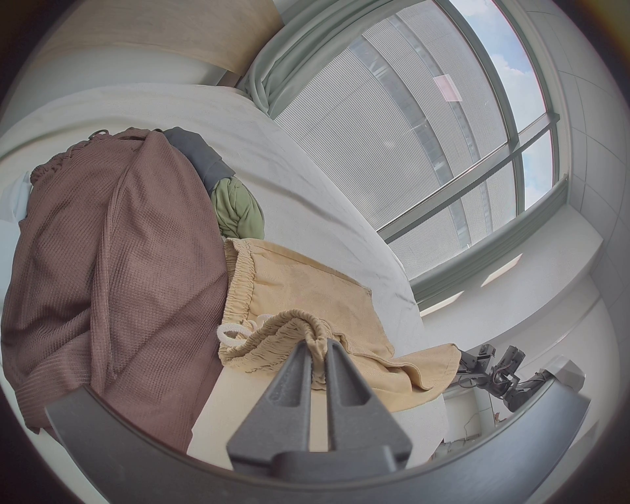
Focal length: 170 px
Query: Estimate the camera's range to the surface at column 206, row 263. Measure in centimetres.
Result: about 17.3 cm
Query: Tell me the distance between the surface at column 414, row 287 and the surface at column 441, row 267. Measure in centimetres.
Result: about 37.2 cm
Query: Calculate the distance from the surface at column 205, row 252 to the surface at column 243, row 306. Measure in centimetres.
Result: about 7.8 cm
